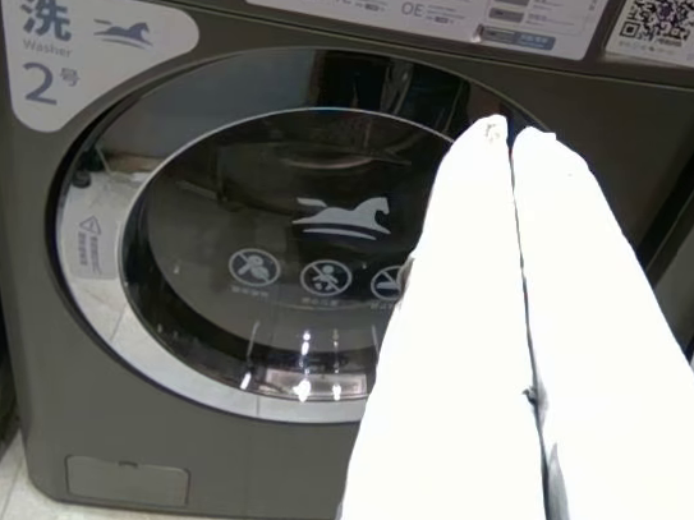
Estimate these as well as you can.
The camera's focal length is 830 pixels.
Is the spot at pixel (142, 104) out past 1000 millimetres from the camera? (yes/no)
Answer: No
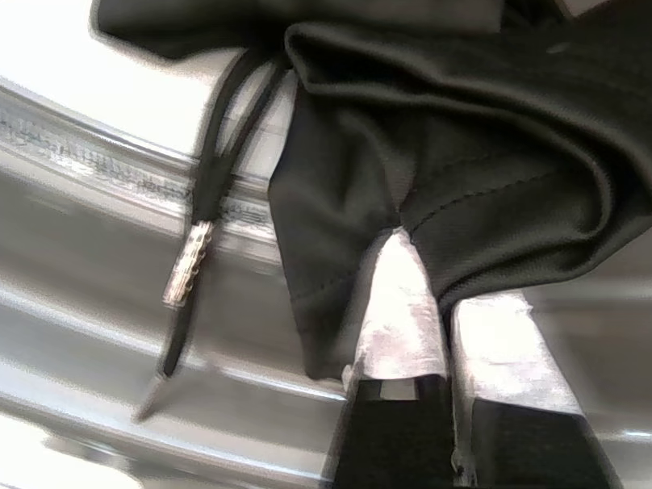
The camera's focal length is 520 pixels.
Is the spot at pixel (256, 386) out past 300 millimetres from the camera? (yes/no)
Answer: No
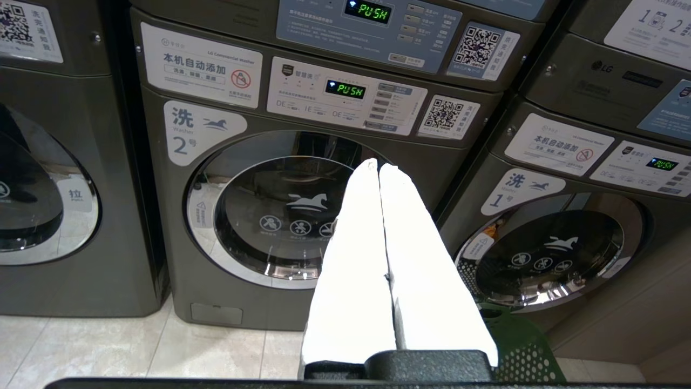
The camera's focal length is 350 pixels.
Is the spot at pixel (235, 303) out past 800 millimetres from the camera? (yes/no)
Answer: Yes
